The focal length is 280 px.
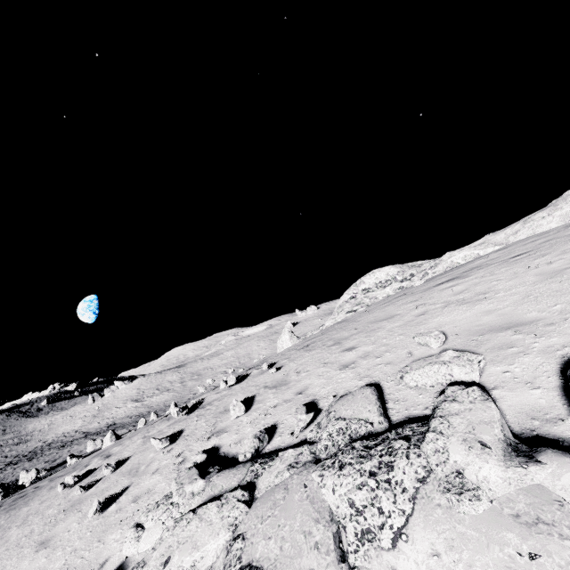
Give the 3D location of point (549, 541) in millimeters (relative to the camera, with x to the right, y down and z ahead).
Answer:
(1994, 1940, 2152)

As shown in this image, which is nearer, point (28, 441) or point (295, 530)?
point (295, 530)

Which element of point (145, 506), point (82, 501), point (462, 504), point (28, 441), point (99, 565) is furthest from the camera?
point (28, 441)

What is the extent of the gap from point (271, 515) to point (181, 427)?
262 inches

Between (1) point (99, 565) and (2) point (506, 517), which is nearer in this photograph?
(2) point (506, 517)

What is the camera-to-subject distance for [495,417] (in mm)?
3289

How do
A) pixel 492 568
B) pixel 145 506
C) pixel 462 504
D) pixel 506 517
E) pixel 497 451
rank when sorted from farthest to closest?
1. pixel 145 506
2. pixel 497 451
3. pixel 462 504
4. pixel 506 517
5. pixel 492 568

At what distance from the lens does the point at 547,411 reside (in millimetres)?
3504

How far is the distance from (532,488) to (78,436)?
62.7 metres

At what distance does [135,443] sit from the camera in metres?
10.1

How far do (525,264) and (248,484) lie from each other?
29.8 ft

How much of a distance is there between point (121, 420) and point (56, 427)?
2859cm

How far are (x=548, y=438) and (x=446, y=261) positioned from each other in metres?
13.0

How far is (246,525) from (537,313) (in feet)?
20.3

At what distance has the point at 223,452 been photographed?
6.27 m

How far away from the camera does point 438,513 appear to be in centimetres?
267

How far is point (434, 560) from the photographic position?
2.44 meters

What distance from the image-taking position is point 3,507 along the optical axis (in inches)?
489

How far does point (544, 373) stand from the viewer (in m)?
4.02

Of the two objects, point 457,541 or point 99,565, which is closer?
point 457,541

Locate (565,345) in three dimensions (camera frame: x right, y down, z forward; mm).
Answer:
(4271, 914, 4332)

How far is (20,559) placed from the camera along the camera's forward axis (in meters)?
6.09

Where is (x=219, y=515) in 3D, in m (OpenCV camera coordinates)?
(-0.88, 3.09, 3.83)
